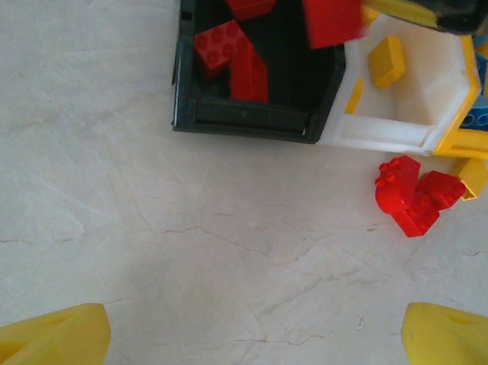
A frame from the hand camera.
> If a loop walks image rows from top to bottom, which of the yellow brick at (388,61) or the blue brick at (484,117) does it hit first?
The yellow brick
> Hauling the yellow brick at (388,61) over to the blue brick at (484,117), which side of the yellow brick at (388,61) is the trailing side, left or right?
Left
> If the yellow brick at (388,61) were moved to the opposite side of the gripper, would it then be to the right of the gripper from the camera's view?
No
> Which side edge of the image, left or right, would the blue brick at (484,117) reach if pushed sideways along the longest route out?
Left
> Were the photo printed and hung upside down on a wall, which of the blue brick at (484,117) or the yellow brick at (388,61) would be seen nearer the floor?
The yellow brick
